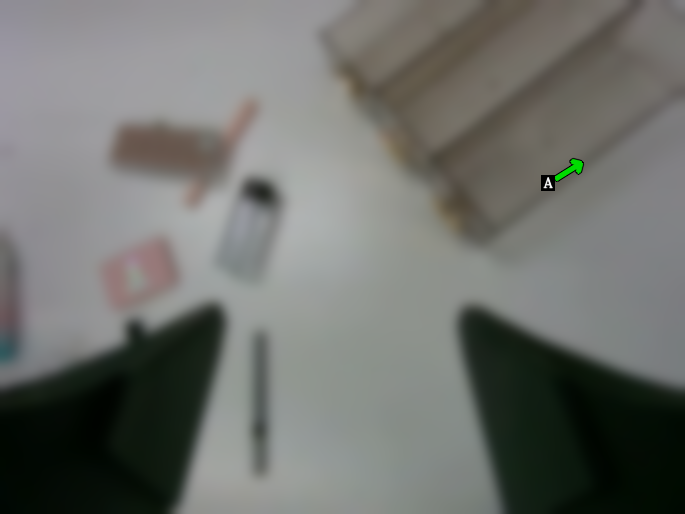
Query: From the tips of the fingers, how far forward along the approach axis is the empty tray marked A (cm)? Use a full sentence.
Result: Along the tool axis, the empty tray marked A sits beyond the tool tip by 23 cm.
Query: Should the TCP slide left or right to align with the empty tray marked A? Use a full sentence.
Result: Relative to my fingers, the empty tray marked A is on my right.
